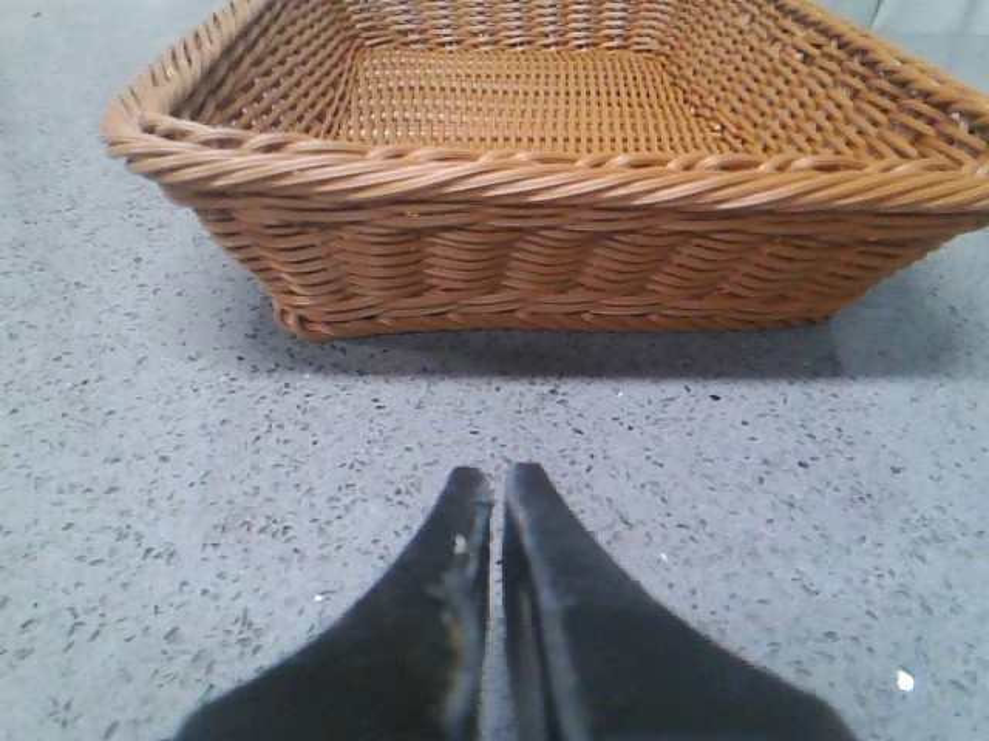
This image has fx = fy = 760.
**Checking alignment with the brown basket at (413, 162): does the arm go left or right? Reply in plain English.**
Compared with the jaws, the brown basket at (413, 162) is off to the left.

**Report the distance the brown basket at (413, 162) lies ahead of the fingertips along the gripper's heading. Reply in plain English.**
Ignoring sideways offset, the brown basket at (413, 162) is ahead of the fingertips along the tool axis by 7.5 cm.

